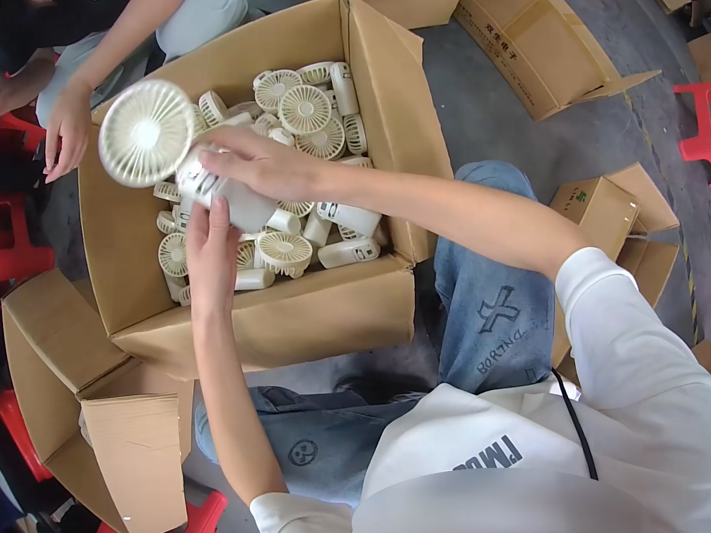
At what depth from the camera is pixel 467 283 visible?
34.1 centimetres

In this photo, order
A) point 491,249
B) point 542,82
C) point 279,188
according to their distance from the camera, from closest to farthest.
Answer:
1. point 279,188
2. point 491,249
3. point 542,82

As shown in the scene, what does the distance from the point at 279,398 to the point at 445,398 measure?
24.3 cm

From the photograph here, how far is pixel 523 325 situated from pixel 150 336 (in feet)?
1.756

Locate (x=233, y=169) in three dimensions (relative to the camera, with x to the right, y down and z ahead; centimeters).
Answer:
(-10.1, -7.9, 23.1)

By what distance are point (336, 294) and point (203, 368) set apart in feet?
0.645

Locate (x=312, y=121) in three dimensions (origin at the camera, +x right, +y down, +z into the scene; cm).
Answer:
(-7.4, -23.5, 46.0)

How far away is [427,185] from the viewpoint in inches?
9.82

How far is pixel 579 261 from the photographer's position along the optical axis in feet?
0.725

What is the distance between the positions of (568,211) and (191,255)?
68.1cm

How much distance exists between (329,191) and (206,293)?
0.146 metres

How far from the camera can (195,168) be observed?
23.7 centimetres

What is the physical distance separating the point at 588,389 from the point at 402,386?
48.4 centimetres

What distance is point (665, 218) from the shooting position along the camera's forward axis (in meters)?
0.392

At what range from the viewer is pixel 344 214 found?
0.503 m

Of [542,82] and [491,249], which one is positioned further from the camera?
[542,82]

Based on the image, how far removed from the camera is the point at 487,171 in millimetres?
303

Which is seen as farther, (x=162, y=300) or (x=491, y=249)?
(x=162, y=300)

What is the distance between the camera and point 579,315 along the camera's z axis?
0.208m

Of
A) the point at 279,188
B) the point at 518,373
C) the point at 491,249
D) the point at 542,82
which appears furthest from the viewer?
the point at 542,82

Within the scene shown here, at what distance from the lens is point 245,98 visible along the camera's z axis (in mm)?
519

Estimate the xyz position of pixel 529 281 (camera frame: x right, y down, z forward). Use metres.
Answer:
(0.195, 0.016, 0.307)

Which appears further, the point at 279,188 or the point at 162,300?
the point at 162,300
